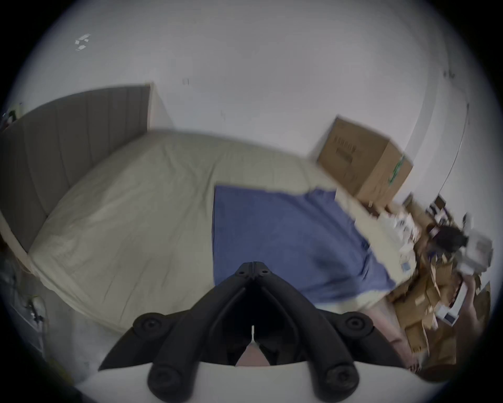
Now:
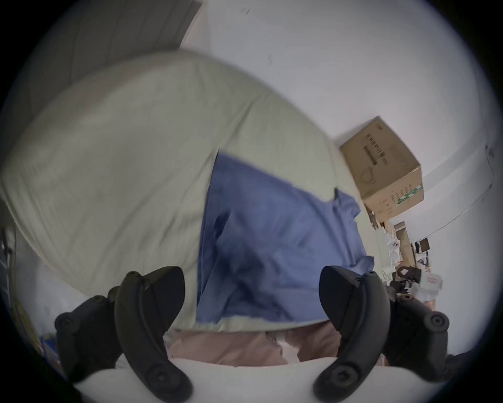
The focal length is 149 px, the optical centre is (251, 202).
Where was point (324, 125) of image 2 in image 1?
[293, 148]
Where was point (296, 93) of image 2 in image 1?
[256, 132]
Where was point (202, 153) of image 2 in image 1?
[181, 227]
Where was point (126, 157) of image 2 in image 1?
[132, 243]
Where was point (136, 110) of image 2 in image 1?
[128, 206]
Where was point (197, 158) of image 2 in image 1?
[178, 232]
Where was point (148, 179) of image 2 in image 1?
[149, 254]
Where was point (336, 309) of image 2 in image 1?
on the gripper
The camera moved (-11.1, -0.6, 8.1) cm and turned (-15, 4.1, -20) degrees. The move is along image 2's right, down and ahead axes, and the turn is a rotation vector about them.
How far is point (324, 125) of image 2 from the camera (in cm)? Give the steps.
Same point in image 1: (293, 148)
Lens distortion: too large to triangulate
Estimated depth ~ 102.4 cm
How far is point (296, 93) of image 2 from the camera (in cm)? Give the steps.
Same point in image 1: (256, 132)
Lens distortion: too large to triangulate
Estimated depth ~ 84.5 cm
